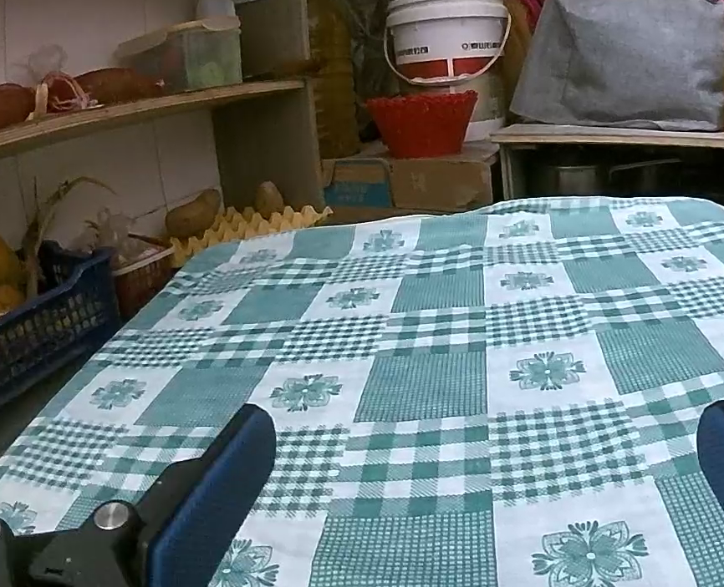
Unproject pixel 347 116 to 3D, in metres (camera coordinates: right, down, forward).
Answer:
(-0.044, -0.399, 1.133)

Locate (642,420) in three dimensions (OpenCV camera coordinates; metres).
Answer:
(0.148, 0.072, 0.245)

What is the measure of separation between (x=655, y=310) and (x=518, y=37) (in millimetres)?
1052

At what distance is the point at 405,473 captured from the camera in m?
0.253

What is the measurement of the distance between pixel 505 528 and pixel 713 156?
1.080 m

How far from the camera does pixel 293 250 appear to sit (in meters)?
0.617

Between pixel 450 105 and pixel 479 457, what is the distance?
2.761 feet

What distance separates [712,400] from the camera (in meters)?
0.242

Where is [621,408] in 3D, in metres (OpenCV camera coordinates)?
(0.144, 0.068, 0.261)

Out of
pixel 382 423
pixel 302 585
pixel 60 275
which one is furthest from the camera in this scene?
pixel 60 275

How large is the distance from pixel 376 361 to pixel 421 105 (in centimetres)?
72.2

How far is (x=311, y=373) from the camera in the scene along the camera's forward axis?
0.363 metres

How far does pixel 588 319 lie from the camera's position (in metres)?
0.360

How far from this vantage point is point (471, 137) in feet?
3.689

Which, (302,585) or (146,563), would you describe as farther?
(302,585)

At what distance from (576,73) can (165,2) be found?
34.71 inches

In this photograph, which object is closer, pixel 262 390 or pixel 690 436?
pixel 690 436

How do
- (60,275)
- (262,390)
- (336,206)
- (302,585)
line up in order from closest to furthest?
(302,585)
(262,390)
(60,275)
(336,206)

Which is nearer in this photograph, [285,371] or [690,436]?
[690,436]

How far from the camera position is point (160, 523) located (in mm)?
73

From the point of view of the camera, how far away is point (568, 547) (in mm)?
186

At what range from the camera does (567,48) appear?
956 mm

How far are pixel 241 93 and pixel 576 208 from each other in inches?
21.95
